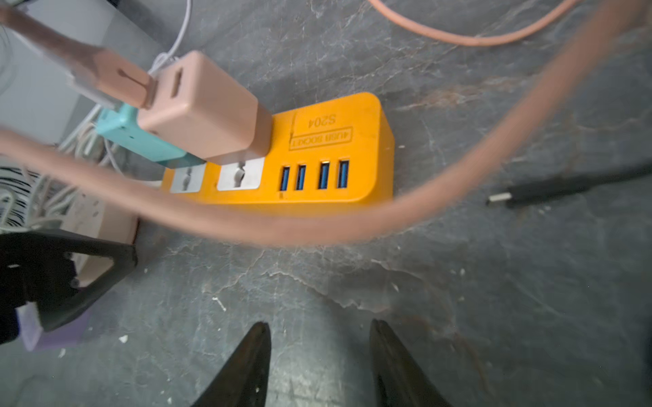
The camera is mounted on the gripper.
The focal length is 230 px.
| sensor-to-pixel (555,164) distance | 3.5 inches |
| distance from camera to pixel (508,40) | 4.2 inches |
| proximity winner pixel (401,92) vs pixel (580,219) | pixel (580,219) |
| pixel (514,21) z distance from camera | 4.3 inches |
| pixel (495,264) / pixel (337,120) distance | 3.4 inches |
